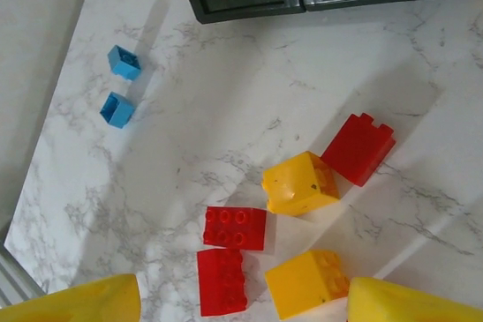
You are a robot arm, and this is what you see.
(1) When a scanner sweeps this picture from top to bottom, does it reach the red lego near (358, 148) earlier than the yellow lego near (307, 280)?
Solution: yes
(2) If a robot cleared objects in order of distance from the camera, nearest first, would the red lego near (358, 148) be cleared before the blue brick near (123, 62)?
Solution: yes
(3) If this picture were projected onto a screen, which side would the red lego near (358, 148) be on for the audience in front: left or right?
Solution: right
(4) From which side should air be blown at the blue brick near (123, 62) to move it toward the photo's middle, right or left?
Solution: left
(5) In the OpenGL convention, where the camera looks down the negative z axis, which object has the more negative z value, the yellow lego near (307, 280) or the blue brick near (123, 62)?
Solution: the blue brick
(6) If the red lego near (358, 148) is handed over to where the blue brick near (123, 62) sits, which way does it travel in the image, left or right?
Solution: left
